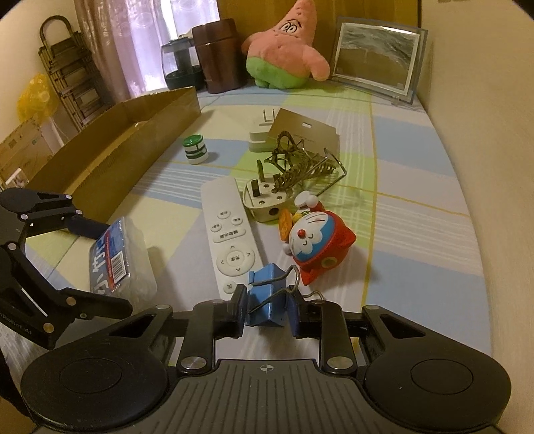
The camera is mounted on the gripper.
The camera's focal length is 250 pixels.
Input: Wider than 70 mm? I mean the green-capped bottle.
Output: no
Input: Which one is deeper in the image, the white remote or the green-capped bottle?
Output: the green-capped bottle
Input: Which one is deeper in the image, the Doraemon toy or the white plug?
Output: the white plug
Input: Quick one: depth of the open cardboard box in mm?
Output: 302 mm
